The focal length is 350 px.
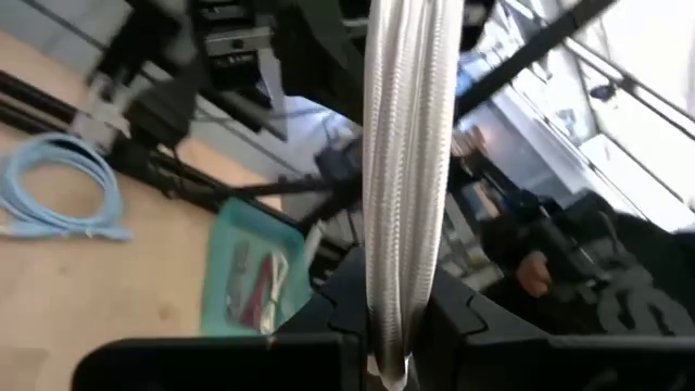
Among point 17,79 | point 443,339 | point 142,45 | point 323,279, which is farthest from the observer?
point 323,279

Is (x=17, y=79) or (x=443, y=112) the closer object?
(x=443, y=112)

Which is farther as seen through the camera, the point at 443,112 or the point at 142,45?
the point at 142,45

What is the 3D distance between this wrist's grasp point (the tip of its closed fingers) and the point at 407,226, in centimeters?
3.7

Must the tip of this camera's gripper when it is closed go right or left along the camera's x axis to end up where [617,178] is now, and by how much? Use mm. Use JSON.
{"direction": "right", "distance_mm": 2684}

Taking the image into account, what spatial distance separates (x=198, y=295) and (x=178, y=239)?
0.330ft

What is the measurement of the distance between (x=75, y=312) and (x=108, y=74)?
17.49 inches

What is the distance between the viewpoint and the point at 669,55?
281.6cm

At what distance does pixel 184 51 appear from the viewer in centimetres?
74.6

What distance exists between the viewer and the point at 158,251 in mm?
529

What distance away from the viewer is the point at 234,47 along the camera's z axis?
0.614 feet

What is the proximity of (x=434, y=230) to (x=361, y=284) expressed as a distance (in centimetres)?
2.0

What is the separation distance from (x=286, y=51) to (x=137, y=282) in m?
0.435

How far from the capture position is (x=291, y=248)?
75.1 centimetres

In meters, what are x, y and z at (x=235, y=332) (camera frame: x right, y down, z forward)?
(-0.180, 0.209, 0.547)

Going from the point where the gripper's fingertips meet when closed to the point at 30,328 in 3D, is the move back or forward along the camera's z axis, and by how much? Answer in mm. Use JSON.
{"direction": "forward", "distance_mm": 253}

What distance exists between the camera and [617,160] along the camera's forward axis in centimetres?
350.0

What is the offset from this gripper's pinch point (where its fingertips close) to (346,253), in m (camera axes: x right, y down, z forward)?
(-0.019, 0.129, 0.849)

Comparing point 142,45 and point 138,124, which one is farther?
point 142,45

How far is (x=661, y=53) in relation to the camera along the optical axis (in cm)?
285.7

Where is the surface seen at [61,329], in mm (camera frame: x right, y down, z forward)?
(-317, 143, 381)

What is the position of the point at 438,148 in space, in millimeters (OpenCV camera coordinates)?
(18, -10, 71)

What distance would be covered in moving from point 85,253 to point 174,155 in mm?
235

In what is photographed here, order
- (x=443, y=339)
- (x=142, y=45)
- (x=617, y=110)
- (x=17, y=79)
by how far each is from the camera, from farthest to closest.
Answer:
1. (x=617, y=110)
2. (x=142, y=45)
3. (x=17, y=79)
4. (x=443, y=339)

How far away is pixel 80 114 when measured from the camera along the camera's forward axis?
0.535 m

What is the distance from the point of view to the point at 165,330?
1.540ft

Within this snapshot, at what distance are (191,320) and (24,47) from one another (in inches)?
19.73
